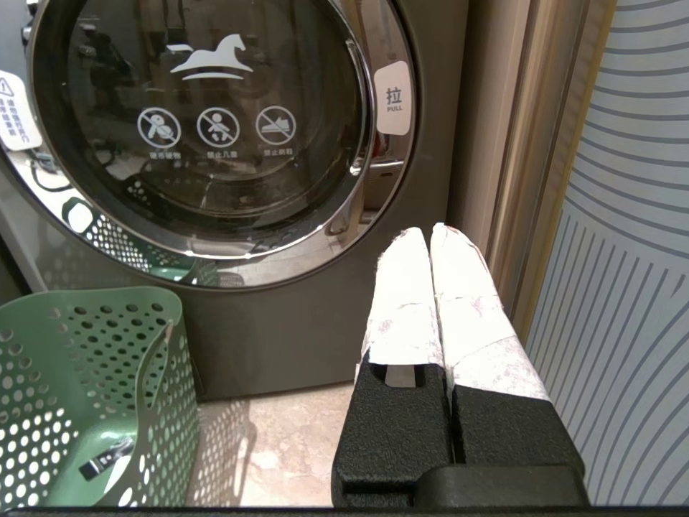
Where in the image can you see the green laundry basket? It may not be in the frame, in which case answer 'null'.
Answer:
(57, 388)
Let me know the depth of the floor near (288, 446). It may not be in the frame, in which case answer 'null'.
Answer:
86.5 cm.
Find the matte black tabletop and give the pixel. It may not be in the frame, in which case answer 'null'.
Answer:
null
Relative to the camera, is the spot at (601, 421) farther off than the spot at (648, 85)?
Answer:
Yes.
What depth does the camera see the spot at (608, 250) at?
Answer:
30.2 cm.
